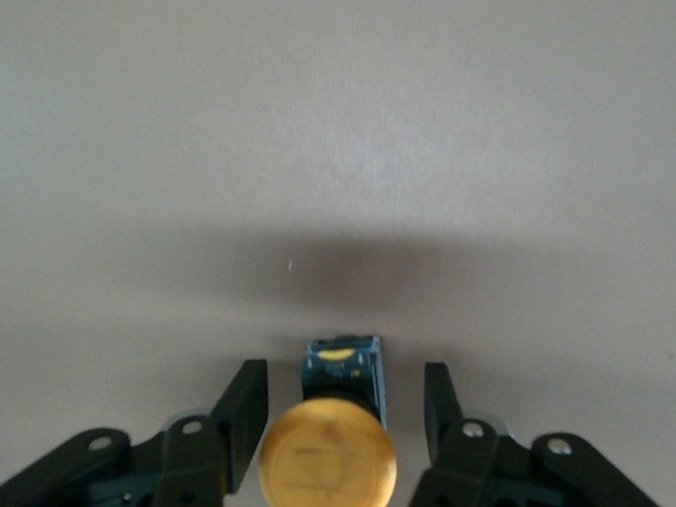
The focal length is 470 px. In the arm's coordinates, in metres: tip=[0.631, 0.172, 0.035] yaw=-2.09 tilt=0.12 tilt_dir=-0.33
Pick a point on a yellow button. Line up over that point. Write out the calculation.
Yellow button: pixel (328, 456)
Going straight down, the gripper lands at: (348, 388)
Gap right in the image ≈ -0.002 m
Gap up in the image ≈ -0.004 m
Image right, in the arm's axes = (cos(yaw), sin(yaw)) = (cos(-2.09), sin(-2.09)) = (-0.496, -0.868)
Image up, in the arm's axes = (-sin(yaw), cos(yaw)) = (0.868, -0.496)
Move = gap right × image right + gap up × image up = -0.002 × (-0.496, -0.868) + (-0.004) × (0.868, -0.496) = (-0.002, 0.004) m
Target = tip + move = (0.631, 0.172) + (-0.002, 0.004) = (0.629, 0.176) m
Distance to move = √((-0.002)² + 0.004²) = 0.004 m
Lined up to begin with (within 0.02 m)? 0.004 < 0.02, so yes
